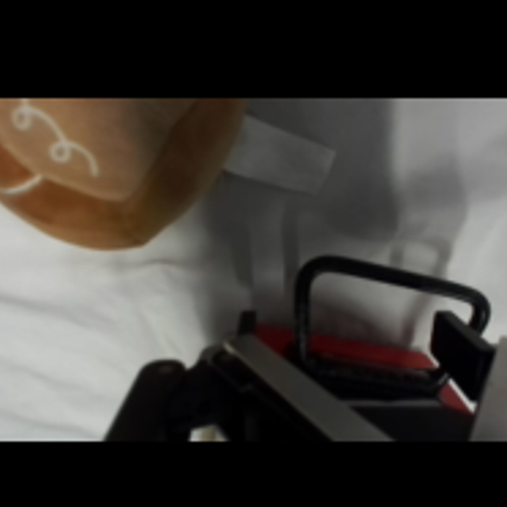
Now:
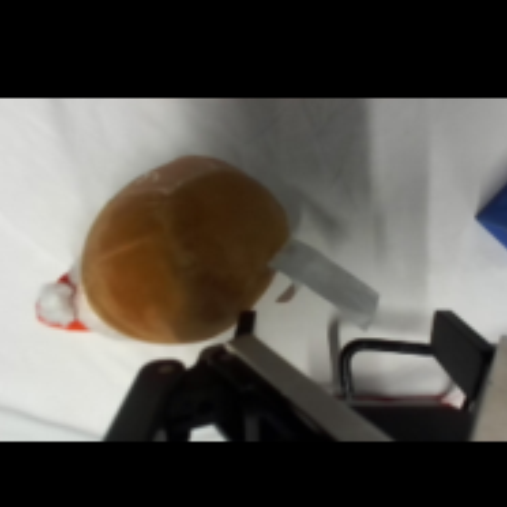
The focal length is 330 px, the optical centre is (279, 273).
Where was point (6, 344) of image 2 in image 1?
out of view
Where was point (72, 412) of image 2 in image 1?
out of view
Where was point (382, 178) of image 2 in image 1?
out of view
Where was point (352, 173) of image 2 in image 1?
out of view
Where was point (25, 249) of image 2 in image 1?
out of view
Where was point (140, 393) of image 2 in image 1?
on the gripper
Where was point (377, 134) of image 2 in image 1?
out of view
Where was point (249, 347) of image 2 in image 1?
on the gripper
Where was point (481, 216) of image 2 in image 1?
out of view
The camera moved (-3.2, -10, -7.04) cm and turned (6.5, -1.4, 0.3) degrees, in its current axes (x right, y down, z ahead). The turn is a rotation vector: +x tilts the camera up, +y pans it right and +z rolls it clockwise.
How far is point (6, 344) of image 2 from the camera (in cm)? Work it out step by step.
In image 1: out of view, so can't triangulate
Estimated depth ≈ 24.1 cm
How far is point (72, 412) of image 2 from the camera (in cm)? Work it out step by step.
In image 1: out of view, so can't triangulate
Estimated depth ≈ 26.1 cm
